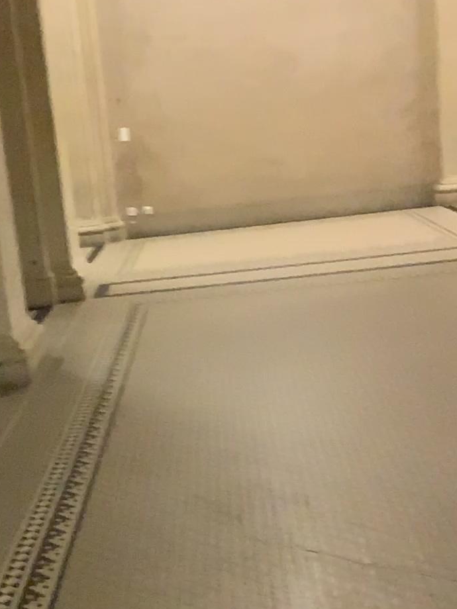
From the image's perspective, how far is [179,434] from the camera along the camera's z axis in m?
4.56

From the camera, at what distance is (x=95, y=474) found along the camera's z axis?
416 cm

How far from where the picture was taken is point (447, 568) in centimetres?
312

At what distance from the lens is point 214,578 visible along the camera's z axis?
10.4 ft

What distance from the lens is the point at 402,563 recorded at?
3170 mm

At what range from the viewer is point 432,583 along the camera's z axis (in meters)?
3.03
